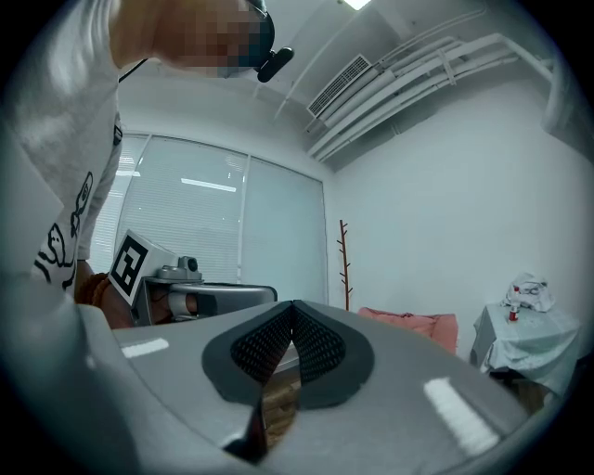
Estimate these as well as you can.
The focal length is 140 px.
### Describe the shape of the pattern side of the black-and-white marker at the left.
It is a flat, four-sided square that looks tilted.

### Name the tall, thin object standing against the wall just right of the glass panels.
a wooden coat rack

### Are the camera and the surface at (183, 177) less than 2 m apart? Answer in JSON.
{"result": true}

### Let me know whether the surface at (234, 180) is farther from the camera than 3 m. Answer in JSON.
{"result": false}

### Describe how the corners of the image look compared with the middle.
dark, with heavy vignetting

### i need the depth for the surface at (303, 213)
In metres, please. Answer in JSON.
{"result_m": 1.62}

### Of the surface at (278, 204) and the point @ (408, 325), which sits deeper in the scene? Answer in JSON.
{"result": "surface at (278, 204)"}

